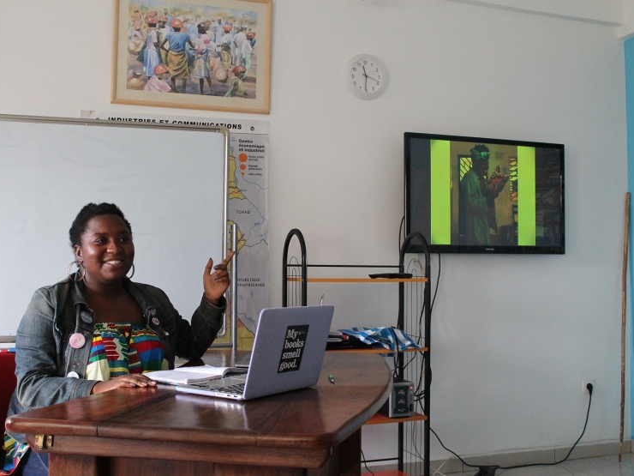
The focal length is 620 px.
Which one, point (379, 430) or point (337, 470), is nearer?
point (337, 470)

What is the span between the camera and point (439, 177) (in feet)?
11.6

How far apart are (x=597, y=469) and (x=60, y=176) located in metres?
3.30

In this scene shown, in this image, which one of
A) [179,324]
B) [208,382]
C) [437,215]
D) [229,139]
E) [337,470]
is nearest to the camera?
[208,382]

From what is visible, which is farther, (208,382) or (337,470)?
(337,470)

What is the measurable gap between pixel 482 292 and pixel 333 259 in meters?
0.96

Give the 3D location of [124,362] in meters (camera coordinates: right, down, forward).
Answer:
(-0.54, 0.35, 1.73)

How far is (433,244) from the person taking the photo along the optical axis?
138 inches

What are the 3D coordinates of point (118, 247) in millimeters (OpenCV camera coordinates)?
(-607, 29, 1890)

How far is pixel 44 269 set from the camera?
8.86 feet

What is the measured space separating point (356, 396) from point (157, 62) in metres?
2.44

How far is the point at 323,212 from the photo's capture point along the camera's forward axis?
3.40 m

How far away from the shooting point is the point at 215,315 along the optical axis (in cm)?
208

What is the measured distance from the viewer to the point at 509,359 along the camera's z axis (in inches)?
147

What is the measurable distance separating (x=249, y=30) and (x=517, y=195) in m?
1.82

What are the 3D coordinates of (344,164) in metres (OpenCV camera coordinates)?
(0.15, -0.41, 3.46)

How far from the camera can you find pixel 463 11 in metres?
3.75

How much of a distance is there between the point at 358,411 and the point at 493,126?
2.99m

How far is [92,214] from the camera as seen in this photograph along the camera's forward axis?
1.94 m

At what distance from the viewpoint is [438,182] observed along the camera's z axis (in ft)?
11.6

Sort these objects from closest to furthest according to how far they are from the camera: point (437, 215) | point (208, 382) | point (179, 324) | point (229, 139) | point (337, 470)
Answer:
point (208, 382), point (337, 470), point (179, 324), point (229, 139), point (437, 215)

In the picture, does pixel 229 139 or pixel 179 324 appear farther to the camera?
pixel 229 139

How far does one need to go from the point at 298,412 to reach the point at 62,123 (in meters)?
2.16
